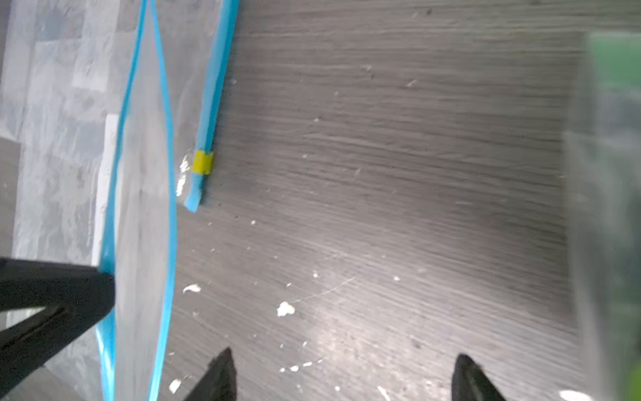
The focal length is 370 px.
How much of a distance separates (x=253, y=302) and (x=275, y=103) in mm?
107

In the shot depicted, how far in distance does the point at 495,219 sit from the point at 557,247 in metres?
0.024

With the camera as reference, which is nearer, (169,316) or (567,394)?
(567,394)

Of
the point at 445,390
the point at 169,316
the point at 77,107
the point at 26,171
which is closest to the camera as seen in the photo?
the point at 445,390

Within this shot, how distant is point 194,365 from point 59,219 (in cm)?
19.7

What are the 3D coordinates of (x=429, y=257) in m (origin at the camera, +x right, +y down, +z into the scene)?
(0.049, 0.023, 0.162)

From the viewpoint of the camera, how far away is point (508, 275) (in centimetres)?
14.4

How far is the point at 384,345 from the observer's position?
17.5cm

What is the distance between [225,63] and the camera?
9.05 inches

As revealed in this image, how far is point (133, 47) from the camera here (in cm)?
28.4

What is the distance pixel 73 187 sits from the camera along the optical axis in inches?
13.12

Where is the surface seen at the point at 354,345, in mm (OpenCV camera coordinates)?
(18, 64, 184)

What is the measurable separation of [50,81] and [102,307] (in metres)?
0.299

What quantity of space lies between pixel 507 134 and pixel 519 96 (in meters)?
0.015

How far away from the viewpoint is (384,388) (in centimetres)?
17.6

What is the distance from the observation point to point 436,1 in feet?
0.511

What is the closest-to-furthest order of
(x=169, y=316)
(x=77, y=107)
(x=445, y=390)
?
(x=445, y=390) → (x=169, y=316) → (x=77, y=107)

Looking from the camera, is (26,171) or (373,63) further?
(26,171)

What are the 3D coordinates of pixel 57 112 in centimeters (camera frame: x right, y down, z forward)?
(-23.8, -7.7, 34.9)

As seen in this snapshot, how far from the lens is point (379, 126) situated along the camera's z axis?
174mm

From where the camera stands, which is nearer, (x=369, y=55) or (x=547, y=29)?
(x=547, y=29)

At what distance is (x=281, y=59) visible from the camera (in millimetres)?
207

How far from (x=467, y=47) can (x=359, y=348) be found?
5.47 inches
